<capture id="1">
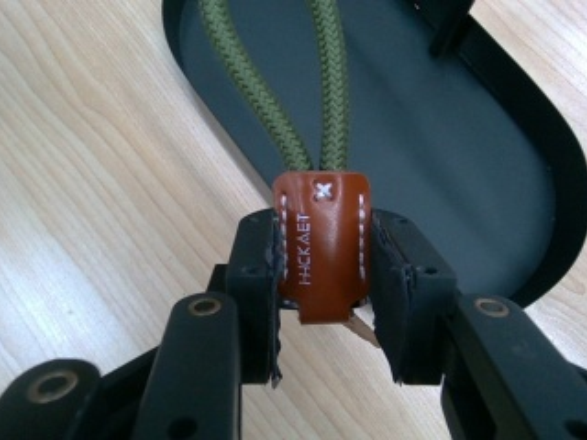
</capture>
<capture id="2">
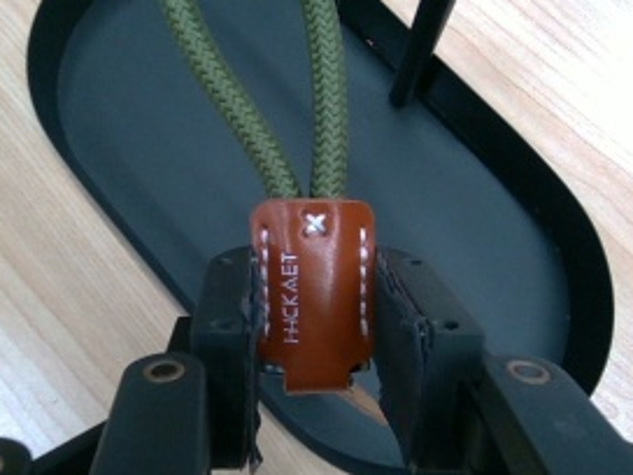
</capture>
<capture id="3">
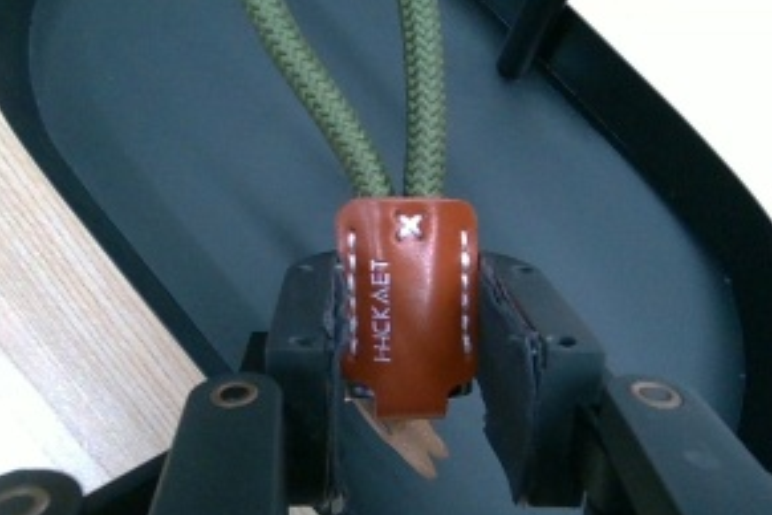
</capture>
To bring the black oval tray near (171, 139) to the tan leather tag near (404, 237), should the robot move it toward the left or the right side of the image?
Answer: right
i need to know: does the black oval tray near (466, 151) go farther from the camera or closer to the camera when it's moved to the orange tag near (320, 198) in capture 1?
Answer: closer
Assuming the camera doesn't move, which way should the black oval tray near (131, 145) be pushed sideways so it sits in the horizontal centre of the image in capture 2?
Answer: right
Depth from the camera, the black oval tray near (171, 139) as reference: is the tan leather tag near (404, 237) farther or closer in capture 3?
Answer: closer
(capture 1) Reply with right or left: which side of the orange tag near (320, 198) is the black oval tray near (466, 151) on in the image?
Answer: right
